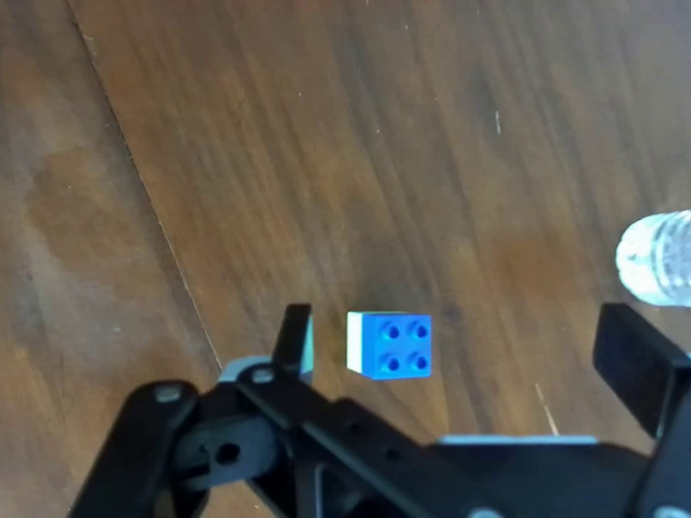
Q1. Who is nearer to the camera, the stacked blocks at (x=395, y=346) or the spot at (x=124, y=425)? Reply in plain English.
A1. Weighing the stacked blocks at (x=395, y=346) against the spot at (x=124, y=425) for camera distance, the nearer is the spot at (x=124, y=425).

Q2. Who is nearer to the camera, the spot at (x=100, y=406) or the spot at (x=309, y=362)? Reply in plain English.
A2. Weighing the spot at (x=100, y=406) against the spot at (x=309, y=362) for camera distance, the nearer is the spot at (x=309, y=362).

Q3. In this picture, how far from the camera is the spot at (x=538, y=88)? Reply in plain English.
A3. From where the picture was taken, the spot at (x=538, y=88) is about 35.2 centimetres away.

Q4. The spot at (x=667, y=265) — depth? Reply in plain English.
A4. The distance between the camera and the spot at (x=667, y=265) comes out to 32.9 centimetres.

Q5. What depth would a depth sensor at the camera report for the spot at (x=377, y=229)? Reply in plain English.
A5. The spot at (x=377, y=229) sits 30.7 centimetres from the camera.

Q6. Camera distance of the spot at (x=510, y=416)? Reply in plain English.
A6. The photo places the spot at (x=510, y=416) at a depth of 33.1 centimetres.

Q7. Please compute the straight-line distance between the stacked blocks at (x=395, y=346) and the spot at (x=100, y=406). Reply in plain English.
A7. A straight line from the stacked blocks at (x=395, y=346) to the spot at (x=100, y=406) would be 14.5 centimetres long.

